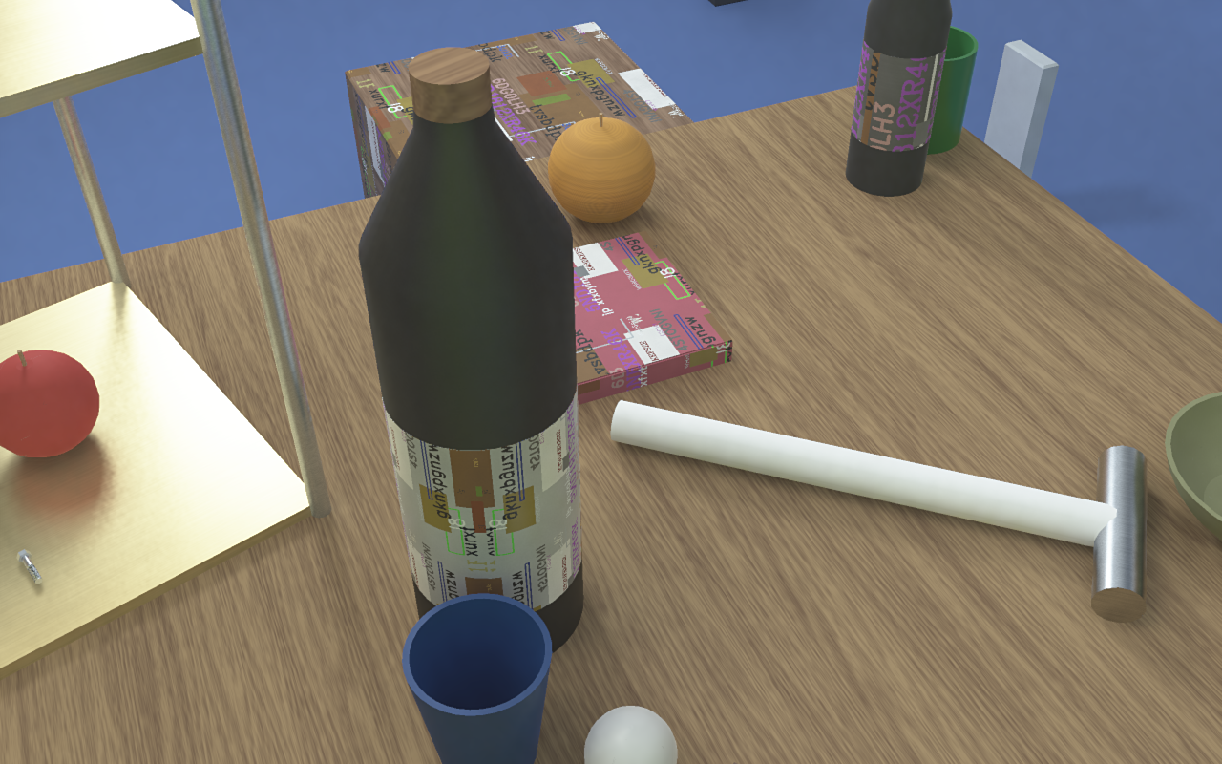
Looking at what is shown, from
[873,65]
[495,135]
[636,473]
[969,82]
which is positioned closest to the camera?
[495,135]

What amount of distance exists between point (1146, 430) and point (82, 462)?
64.0cm

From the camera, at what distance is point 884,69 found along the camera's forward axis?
2.969 feet

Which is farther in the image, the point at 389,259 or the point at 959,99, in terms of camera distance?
the point at 959,99

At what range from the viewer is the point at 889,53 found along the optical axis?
35.28 inches

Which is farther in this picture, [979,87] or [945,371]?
[979,87]

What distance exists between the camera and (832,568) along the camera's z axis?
0.686 metres

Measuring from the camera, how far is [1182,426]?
72.1 cm

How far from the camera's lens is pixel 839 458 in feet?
2.347

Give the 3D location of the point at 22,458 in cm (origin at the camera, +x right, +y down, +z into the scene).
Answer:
(-34.9, 4.6, 74.3)

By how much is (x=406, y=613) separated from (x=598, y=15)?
2.821 metres

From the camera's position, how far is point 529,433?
0.538 m

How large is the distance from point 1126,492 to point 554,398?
34.9cm

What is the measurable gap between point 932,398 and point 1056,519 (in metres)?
0.131

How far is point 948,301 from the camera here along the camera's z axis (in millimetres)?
868

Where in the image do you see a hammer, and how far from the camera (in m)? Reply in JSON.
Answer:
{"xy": [935, 491], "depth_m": 0.701}

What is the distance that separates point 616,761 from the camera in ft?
1.821

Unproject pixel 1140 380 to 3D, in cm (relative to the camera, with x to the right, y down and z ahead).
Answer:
(33.9, -0.1, 80.3)

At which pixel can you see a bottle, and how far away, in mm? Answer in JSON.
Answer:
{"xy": [477, 354], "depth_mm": 501}
